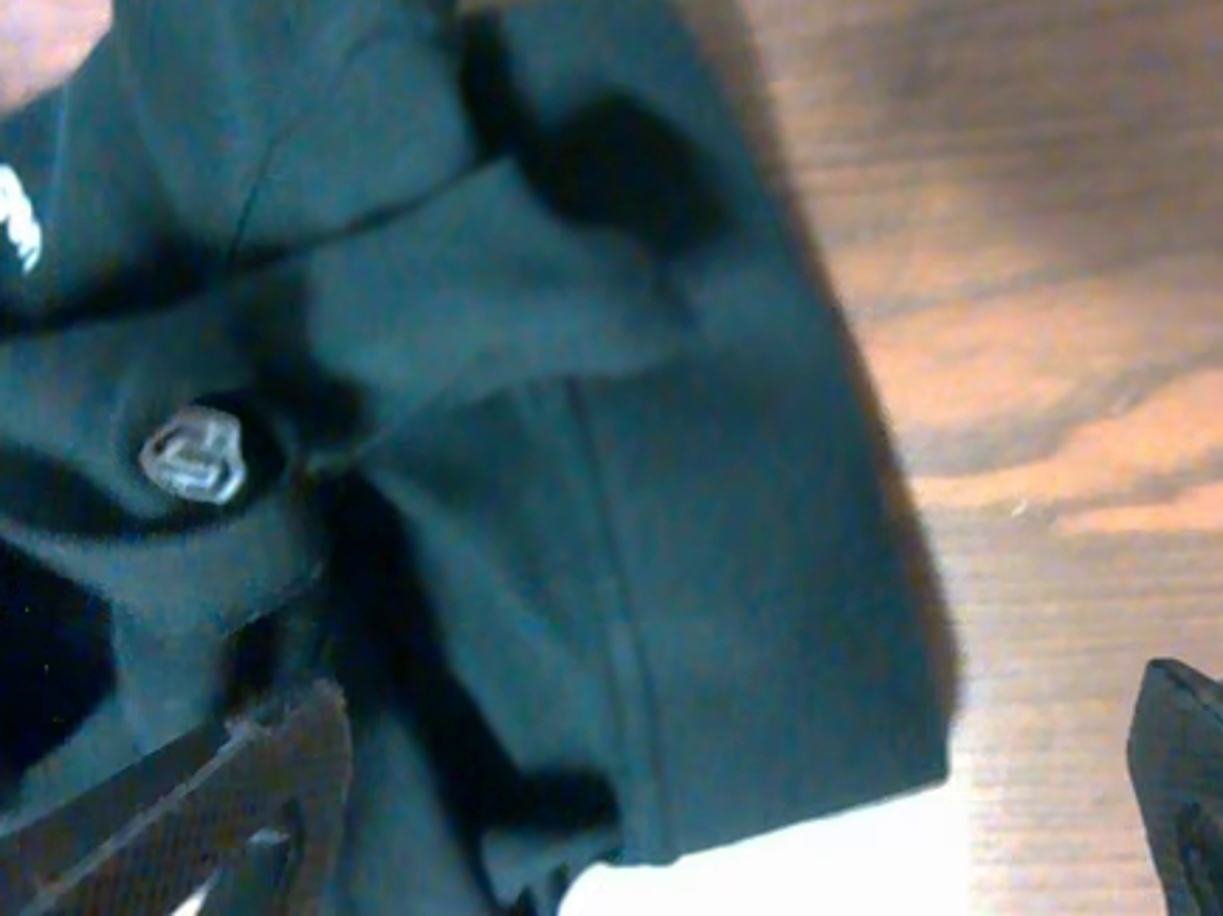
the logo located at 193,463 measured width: 0.6 in
